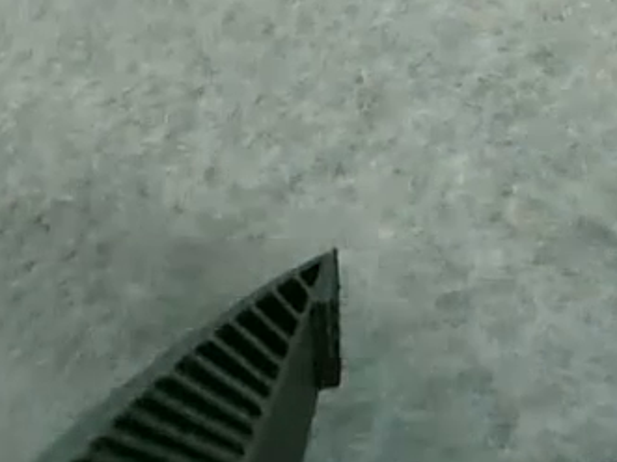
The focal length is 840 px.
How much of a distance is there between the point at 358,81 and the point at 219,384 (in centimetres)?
21.5

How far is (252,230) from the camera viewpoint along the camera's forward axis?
28.4 centimetres

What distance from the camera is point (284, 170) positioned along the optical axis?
29.3 centimetres

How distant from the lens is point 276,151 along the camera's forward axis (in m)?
0.298

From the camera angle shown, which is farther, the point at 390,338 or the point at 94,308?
the point at 94,308

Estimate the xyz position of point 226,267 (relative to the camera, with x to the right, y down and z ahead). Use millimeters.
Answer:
(-27, 12, 280)

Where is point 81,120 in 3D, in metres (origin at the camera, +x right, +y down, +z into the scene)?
(-0.090, -0.044, 0.340)

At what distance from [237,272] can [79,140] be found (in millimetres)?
100

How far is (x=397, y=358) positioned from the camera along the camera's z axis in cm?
24.3

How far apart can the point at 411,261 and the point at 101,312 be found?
0.104 meters

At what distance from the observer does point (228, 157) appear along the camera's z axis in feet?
1.000

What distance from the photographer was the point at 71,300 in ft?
0.963

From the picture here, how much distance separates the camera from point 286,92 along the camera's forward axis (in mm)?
312

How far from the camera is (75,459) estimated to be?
0.088 metres

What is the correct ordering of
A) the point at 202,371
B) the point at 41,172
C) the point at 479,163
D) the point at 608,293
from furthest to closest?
the point at 41,172, the point at 479,163, the point at 608,293, the point at 202,371

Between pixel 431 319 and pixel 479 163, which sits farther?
pixel 479 163

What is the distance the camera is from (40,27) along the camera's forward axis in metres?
0.383

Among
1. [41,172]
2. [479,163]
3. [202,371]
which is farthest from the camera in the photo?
[41,172]

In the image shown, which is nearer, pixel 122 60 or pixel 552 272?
pixel 552 272

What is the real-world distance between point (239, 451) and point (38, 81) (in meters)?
0.299

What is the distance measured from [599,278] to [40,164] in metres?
0.214

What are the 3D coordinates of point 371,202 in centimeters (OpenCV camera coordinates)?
(2.1, -0.9, 27.3)

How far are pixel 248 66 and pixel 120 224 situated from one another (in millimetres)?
78
